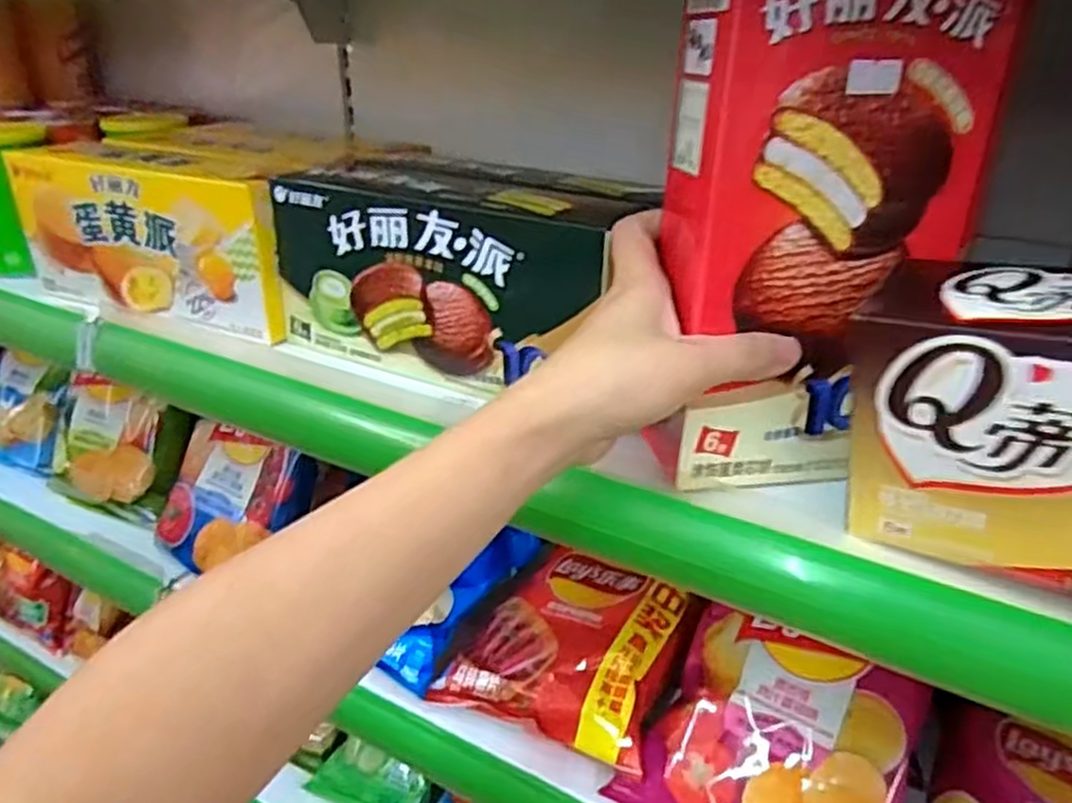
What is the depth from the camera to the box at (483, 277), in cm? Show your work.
Edges: (276, 249), (600, 294)
Real size parallel to the image plane ≈ 19.7 cm
Size in pixels = sqrt((600 - 276)^2 + (294 - 249)^2) = 327 px
Focal length ≈ 760 px
Depth = focal length * real size / size in pixels = 760 * 19.7 / 327 = 45.8 cm
